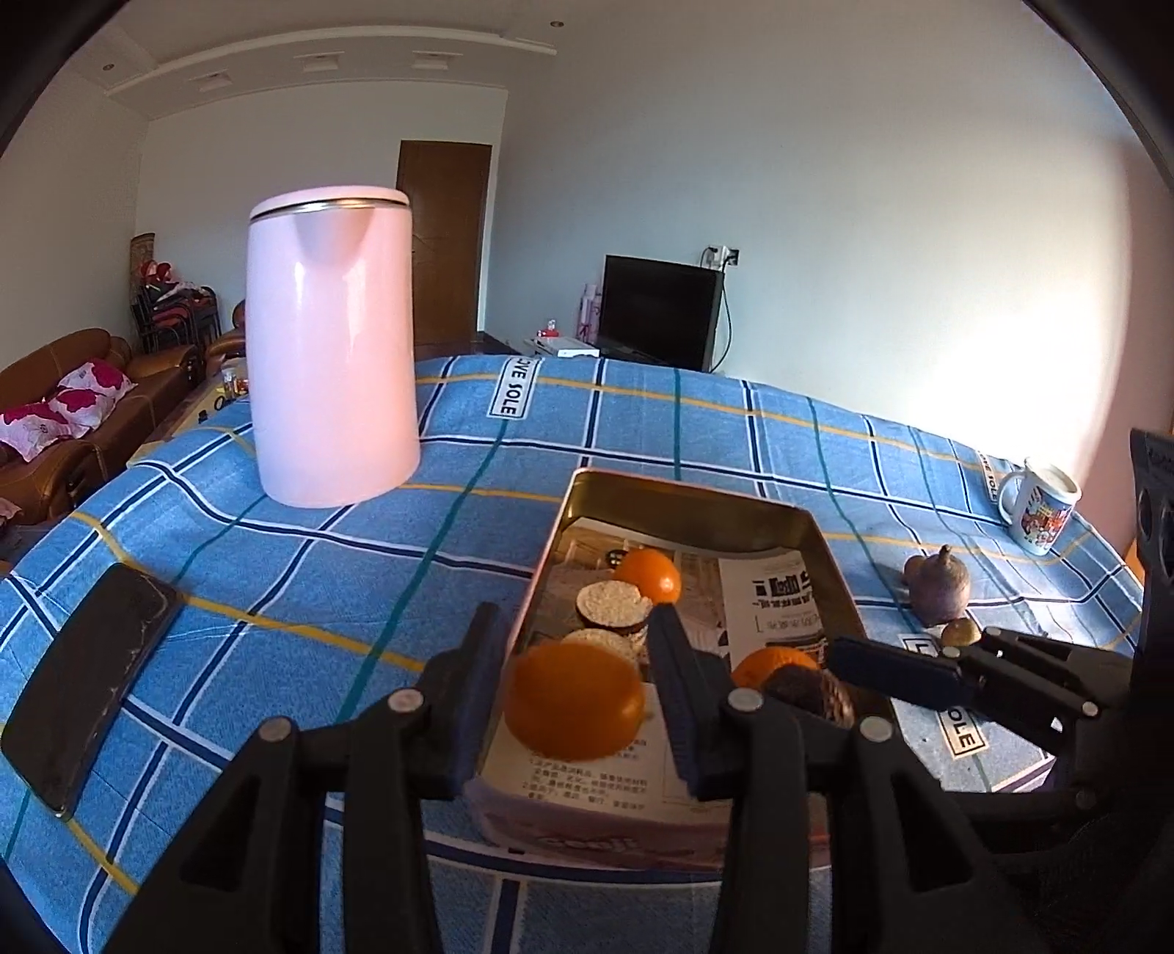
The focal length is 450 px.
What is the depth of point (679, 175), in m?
1.616
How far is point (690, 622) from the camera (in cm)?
22.4
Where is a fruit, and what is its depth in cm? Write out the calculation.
Position in the image: (646, 568)
Edges: (623, 557), (680, 591)
Size in pixels = √((680 − 623)² + (591 − 557)²) = 66 px
Real size ≈ 3.3 cm
Depth = focal length × real size / size in pixels = 450 × 3.3 / 66 = 22.5 cm
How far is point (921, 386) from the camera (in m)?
1.002
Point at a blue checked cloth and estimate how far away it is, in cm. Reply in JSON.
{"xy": [307, 614], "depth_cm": 19.2}
